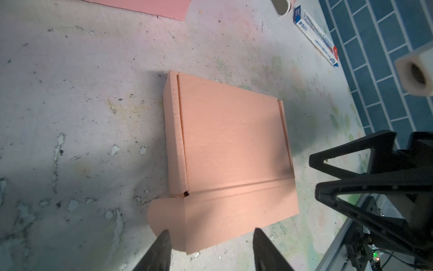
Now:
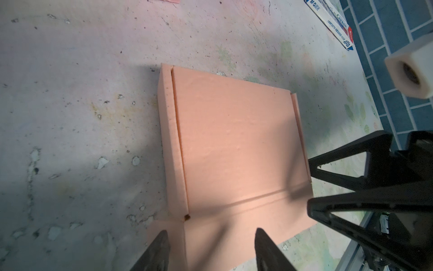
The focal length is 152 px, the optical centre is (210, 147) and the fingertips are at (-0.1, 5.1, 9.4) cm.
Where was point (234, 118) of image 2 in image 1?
[228, 118]
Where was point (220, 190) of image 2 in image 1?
[214, 175]
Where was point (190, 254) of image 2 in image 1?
[188, 225]
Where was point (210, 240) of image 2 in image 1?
[204, 215]
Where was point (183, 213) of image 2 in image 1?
[183, 190]
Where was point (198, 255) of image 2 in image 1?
[194, 227]
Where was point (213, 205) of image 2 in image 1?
[207, 187]
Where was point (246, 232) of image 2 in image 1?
[235, 213]
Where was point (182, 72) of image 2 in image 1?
[186, 77]
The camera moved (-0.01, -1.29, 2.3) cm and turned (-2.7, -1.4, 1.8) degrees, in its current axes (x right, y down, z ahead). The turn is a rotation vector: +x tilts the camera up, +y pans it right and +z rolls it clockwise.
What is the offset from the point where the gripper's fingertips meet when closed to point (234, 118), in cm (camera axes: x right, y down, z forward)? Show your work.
In image 1: (228, 118)
Lens distortion: small
Without the rotation = (228, 118) rotated by (2.7, 1.4, -1.8) degrees = (231, 110)
Shift in y = 110 - 118 = -8 px, too small to triangulate
Depth ~ 13.2 cm
Right of the camera ~ 2.1 cm
Down from the camera ~ -2.3 cm
Offset = (right, down, depth) - fingertips = (2.1, -2.3, 13.2) - (-0.1, 5.1, 9.4) = (2.2, -7.4, 3.8) cm
Would the fingertips close on that exact spot? no
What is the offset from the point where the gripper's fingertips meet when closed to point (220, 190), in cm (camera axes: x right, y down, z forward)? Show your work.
In image 1: (214, 175)
Lens distortion: small
Without the rotation = (214, 175) rotated by (2.7, 1.4, -1.8) degrees = (218, 167)
Shift in y = 167 - 190 = -23 px
Pixels from centre = 167 - 147 = 20 px
Depth = (focal length * move down - pixels from centre * move ahead) / shift = (152 * (-1.29) - 20 * 2.3) / (-23) = (-196.08 - 46) / (-23) = -242.08 / (-23) = 10.5 cm
Right of the camera ~ 0.7 cm
Down from the camera ~ 2.7 cm
Offset = (right, down, depth) - fingertips = (0.7, 2.7, 10.5) - (-0.1, 5.1, 9.4) = (0.8, -2.4, 1.1) cm
Would the fingertips close on that exact spot? no
